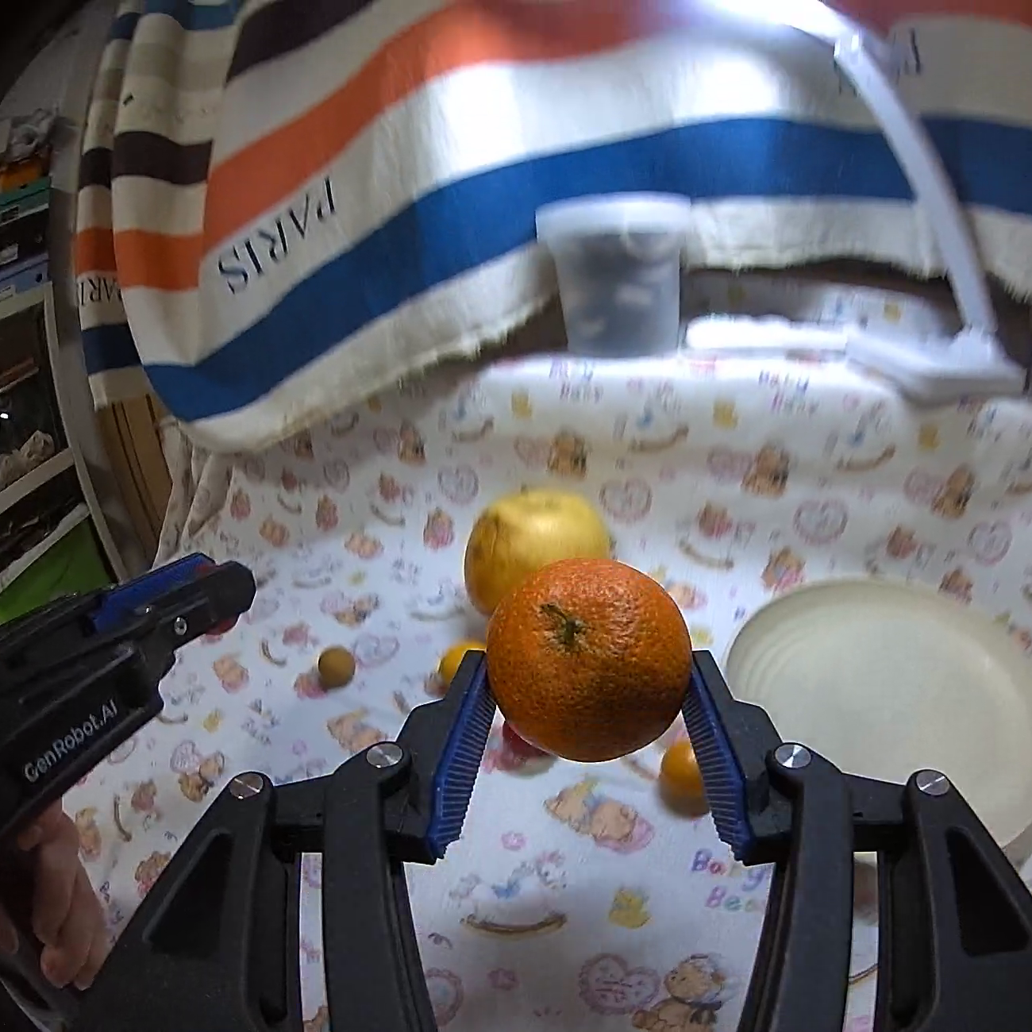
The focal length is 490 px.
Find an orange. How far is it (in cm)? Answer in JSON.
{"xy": [586, 646], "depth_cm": 9.7}
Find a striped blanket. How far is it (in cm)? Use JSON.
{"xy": [312, 187], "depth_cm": 24.5}
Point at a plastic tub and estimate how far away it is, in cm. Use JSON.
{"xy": [617, 245], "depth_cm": 25.6}
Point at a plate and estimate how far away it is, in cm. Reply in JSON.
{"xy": [890, 679], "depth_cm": 22.6}
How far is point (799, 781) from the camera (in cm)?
6.8
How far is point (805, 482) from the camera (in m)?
0.285
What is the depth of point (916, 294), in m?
0.295
